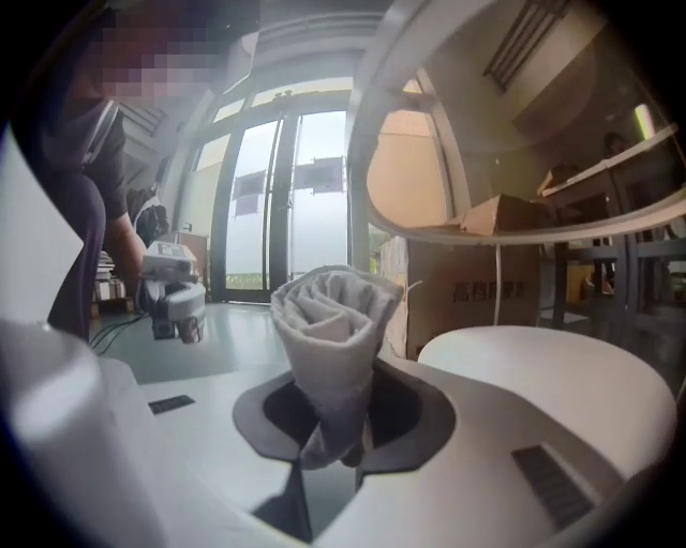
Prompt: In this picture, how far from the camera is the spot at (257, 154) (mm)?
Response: 1576 mm

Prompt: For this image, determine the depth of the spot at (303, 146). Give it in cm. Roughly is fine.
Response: 155 cm

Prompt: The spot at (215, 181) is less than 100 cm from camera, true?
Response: no

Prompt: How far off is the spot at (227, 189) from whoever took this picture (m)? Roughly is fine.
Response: 1.59 m

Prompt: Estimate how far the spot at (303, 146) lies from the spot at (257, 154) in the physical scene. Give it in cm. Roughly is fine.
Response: 60 cm

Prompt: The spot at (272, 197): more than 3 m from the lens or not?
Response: no

